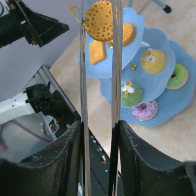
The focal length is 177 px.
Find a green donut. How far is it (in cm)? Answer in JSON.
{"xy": [178, 76], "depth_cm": 43.8}
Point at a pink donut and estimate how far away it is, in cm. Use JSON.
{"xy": [144, 110], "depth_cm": 44.7}
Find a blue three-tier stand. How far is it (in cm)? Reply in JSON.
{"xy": [182, 98], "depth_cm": 43.6}
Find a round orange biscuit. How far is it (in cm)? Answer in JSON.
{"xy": [98, 20], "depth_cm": 19.4}
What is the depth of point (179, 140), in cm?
41.6
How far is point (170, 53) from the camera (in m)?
0.374
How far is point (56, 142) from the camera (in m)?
0.096
